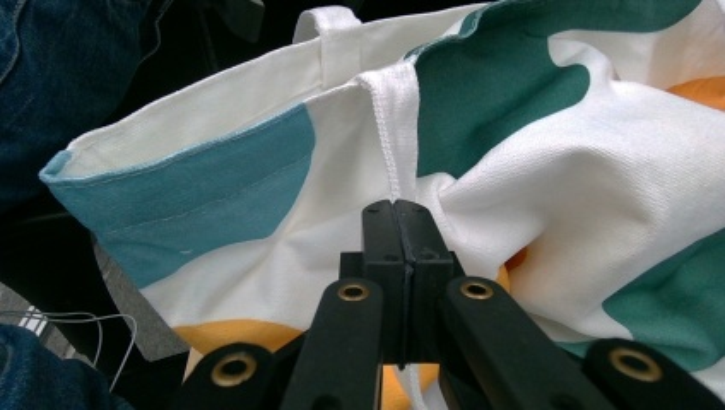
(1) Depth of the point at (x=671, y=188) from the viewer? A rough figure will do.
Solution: 5 in from the camera.
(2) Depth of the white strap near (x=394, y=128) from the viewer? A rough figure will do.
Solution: 4 in from the camera.
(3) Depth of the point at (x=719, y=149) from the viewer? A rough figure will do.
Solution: 5 in from the camera.
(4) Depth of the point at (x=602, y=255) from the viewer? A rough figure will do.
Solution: 6 in from the camera.
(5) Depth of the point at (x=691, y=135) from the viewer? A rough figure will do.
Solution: 5 in from the camera.
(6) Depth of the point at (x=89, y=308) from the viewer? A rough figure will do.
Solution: 15 in from the camera.
